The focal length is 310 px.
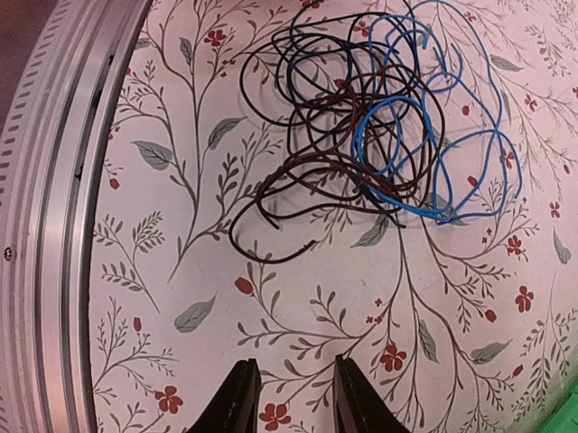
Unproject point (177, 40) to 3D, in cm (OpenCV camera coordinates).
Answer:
(-8.2, -12.7, 18.9)

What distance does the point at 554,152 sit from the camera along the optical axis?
0.551ft

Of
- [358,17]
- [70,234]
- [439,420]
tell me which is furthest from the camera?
[358,17]

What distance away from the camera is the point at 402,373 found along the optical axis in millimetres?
149

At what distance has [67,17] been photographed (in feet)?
0.664

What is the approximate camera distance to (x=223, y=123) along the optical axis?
17.6cm

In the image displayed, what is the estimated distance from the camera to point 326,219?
0.165m

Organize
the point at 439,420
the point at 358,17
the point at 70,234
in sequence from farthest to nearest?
the point at 358,17 > the point at 70,234 > the point at 439,420

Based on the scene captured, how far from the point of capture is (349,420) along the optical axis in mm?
73

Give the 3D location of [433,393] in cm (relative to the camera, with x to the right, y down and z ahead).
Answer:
(8.4, 10.5, 14.6)

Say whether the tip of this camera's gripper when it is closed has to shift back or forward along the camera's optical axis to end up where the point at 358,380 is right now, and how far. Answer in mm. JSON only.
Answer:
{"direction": "back", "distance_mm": 18}

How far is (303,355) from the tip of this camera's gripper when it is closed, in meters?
0.064

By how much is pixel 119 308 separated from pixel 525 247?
10.06 inches

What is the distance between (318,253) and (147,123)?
13.4 cm

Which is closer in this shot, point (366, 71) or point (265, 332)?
point (265, 332)

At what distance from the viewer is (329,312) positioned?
0.156 metres

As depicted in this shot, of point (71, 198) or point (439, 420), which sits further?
point (71, 198)

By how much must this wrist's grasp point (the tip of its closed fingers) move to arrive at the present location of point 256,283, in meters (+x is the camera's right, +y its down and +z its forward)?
(-0.019, -0.016, 0.067)

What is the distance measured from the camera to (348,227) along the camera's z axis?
164mm

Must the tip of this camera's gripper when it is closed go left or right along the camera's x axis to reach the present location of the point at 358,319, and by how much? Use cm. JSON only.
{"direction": "right", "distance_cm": 3.5}

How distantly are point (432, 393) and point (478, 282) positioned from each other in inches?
2.79

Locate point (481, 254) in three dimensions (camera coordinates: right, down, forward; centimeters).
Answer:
(11.4, 2.4, 15.8)

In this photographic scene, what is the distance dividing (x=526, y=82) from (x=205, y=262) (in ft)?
0.878

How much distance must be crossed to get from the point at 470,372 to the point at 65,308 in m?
0.259

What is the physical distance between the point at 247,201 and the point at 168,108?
83mm

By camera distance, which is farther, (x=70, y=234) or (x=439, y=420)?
(x=70, y=234)

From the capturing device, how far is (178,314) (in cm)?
15.8
